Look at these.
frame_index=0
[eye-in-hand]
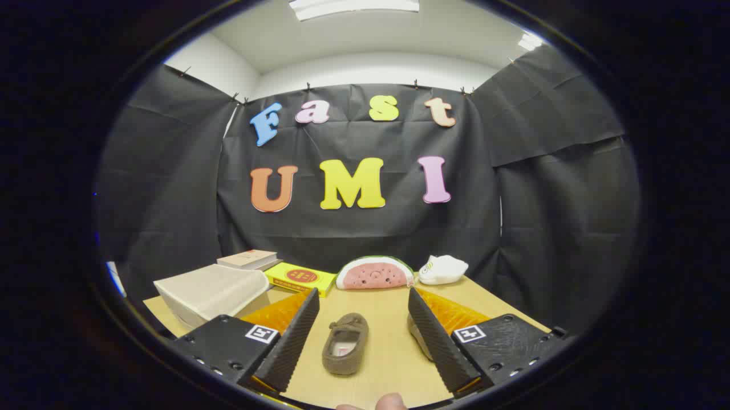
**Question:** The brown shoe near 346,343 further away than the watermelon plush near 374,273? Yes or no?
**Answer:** No

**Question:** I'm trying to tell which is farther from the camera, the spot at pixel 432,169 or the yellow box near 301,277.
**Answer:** That would be the spot at pixel 432,169.

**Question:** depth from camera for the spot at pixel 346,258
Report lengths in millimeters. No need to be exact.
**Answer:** Approximately 954 millimeters.

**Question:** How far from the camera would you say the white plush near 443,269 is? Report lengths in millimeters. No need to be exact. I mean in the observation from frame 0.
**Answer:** Approximately 626 millimeters.

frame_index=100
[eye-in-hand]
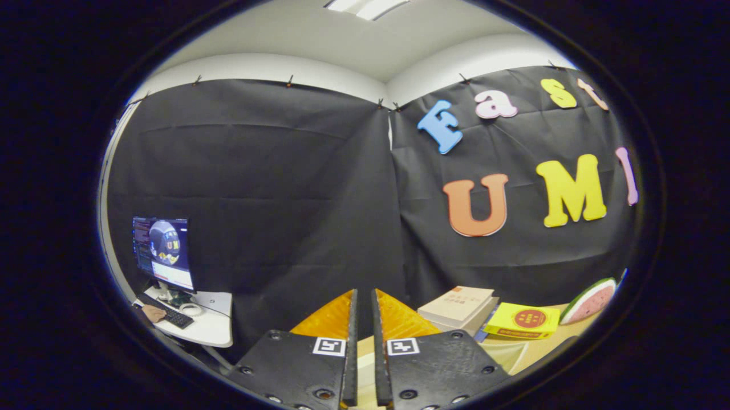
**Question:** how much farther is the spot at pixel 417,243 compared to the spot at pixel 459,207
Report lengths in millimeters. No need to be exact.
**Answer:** By about 170 millimeters.

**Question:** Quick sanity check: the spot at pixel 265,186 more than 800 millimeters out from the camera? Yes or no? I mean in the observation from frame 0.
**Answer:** Yes

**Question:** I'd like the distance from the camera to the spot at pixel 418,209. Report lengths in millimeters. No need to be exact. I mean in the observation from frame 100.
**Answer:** 1050 millimeters.

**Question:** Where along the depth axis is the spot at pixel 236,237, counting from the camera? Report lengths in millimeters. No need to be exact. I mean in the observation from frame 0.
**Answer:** I'd say 974 millimeters.

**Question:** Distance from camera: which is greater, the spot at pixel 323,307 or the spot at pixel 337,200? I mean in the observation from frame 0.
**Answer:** My answer is the spot at pixel 337,200.

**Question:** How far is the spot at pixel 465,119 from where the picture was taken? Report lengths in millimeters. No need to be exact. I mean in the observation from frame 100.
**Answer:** It's about 809 millimeters away.

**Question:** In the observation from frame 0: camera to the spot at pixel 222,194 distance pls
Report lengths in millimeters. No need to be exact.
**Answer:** Maybe 958 millimeters.

